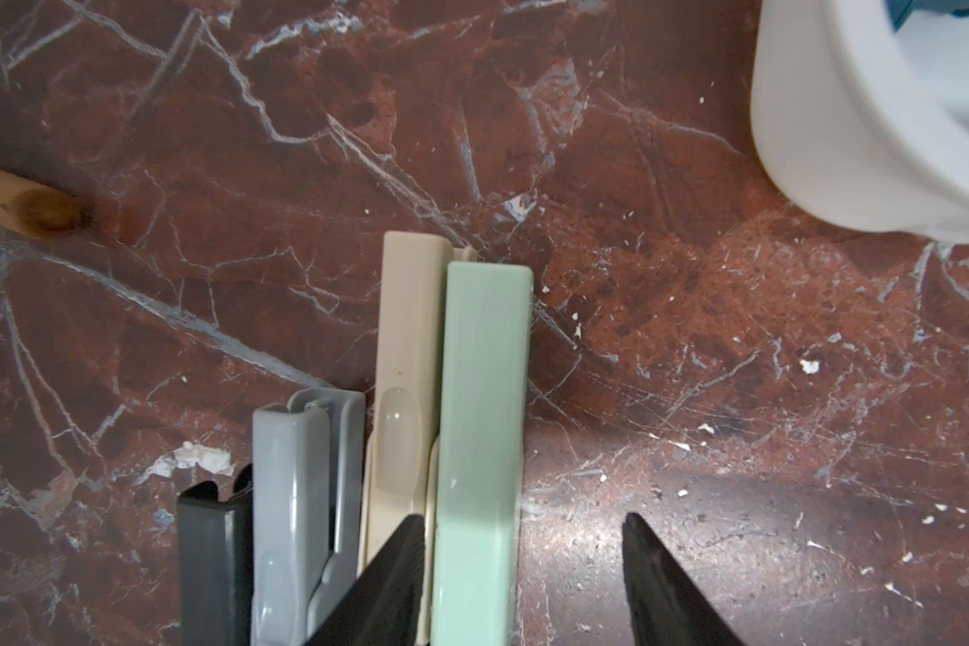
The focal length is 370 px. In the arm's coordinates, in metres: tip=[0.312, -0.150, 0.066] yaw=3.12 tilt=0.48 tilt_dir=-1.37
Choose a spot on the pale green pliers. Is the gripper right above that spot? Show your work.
Pale green pliers: at (478, 456)
Going straight down, the gripper lands at: (537, 457)
Offset right in the image ≈ -0.016 m
Offset up in the image ≈ 0.012 m
Image right, in the arm's axes = (cos(yaw), sin(yaw)) = (cos(3.12), sin(3.12)) = (-1.000, 0.022)
Image up, in the arm's axes = (-sin(yaw), cos(yaw)) = (-0.022, -1.000)
Move = offset right × image right + offset up × image up = -0.016 × (-1.000, 0.022) + 0.012 × (-0.022, -1.000) = (0.016, -0.012) m
New position = tip + move = (0.312, -0.150) + (0.016, -0.012) = (0.328, -0.162) m
Distance to move = √(0.016² + (-0.012)²) = 0.02000 m
Lined up (within 0.02 m)? 0.02000 ≥ 0.02, so no
